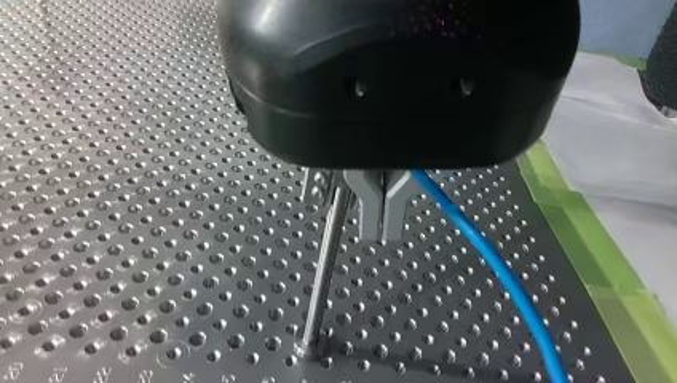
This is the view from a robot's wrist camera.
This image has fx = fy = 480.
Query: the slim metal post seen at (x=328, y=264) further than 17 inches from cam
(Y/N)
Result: N
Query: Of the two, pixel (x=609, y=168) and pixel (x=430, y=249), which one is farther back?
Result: pixel (x=609, y=168)
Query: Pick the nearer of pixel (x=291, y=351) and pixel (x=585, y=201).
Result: pixel (x=291, y=351)
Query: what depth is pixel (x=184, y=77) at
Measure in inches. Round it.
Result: 19 inches
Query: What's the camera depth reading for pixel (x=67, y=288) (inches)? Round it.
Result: 11 inches
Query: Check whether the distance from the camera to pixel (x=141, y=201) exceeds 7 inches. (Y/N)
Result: Y
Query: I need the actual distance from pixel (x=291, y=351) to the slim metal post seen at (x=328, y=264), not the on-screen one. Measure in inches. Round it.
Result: 3 inches
